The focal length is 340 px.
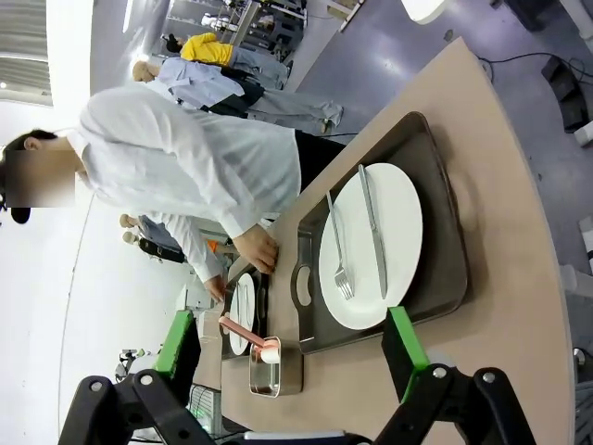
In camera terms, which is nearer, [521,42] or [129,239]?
[521,42]

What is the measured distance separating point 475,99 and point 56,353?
5242 millimetres

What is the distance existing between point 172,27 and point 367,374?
20.769 ft

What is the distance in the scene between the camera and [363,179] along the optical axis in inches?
20.99

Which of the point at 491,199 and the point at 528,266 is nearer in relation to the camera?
the point at 528,266

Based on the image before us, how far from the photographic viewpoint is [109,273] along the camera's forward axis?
4.60m

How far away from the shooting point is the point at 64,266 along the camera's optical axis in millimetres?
4167

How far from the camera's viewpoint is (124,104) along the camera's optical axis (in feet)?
2.32

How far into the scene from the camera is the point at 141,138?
0.74m

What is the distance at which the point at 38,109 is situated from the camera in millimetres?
3655

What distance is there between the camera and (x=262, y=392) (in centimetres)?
70.7

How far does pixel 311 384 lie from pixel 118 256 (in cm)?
507.0

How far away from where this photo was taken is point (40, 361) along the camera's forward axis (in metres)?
3.44

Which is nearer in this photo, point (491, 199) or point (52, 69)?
point (491, 199)

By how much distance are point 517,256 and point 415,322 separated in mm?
140

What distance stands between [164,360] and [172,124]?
0.72 meters

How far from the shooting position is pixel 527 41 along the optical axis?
1047 mm

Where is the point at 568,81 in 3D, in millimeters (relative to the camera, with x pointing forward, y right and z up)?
(834, 970, 526)

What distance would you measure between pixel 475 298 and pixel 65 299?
521.8 centimetres

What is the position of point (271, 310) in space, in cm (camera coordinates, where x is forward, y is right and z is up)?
(85.7, -6.9, -21.3)

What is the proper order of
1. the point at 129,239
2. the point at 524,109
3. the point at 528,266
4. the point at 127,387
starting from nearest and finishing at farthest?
1. the point at 127,387
2. the point at 528,266
3. the point at 524,109
4. the point at 129,239

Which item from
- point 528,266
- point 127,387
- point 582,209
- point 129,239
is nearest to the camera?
point 127,387

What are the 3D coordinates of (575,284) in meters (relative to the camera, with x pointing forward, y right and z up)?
(0.707, 0.786, -0.158)
